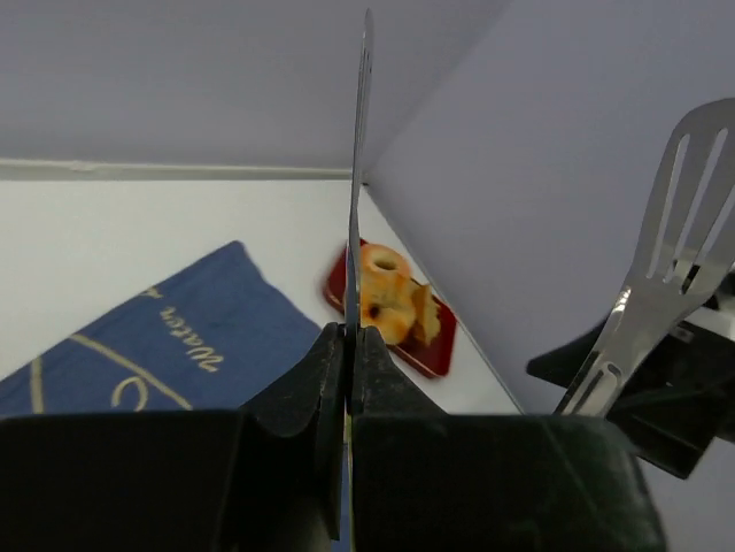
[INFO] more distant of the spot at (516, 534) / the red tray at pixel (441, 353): The red tray at pixel (441, 353)
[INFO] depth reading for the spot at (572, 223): 73.4 cm
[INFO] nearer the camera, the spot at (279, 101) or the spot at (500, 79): The spot at (279, 101)
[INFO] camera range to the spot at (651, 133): 64.7 cm
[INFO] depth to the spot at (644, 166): 65.9 cm
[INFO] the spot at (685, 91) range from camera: 61.6 cm
